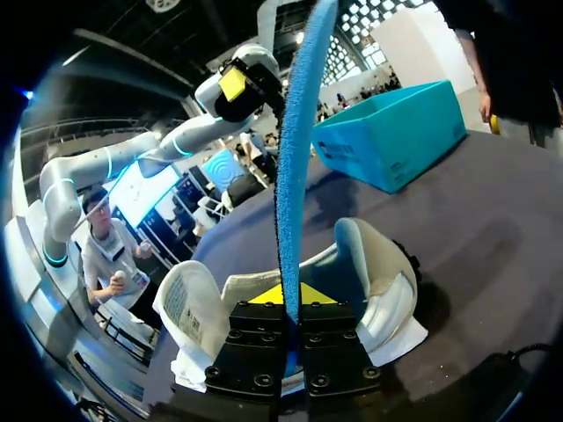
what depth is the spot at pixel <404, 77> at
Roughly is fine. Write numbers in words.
three hundred seventy-one centimetres
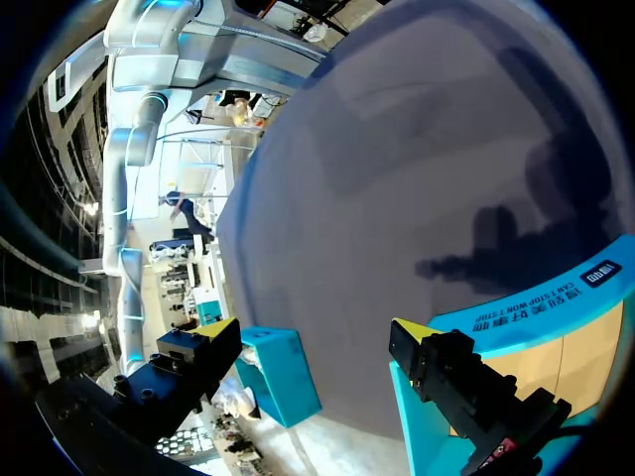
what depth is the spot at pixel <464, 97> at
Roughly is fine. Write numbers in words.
twenty centimetres
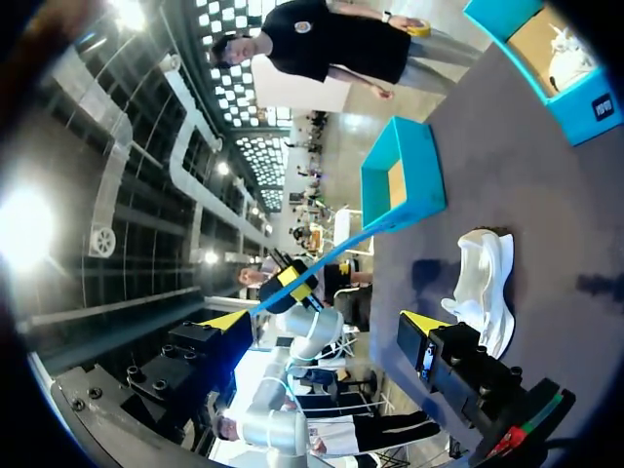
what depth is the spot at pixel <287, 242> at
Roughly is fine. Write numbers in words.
seven hundred thirty-four centimetres
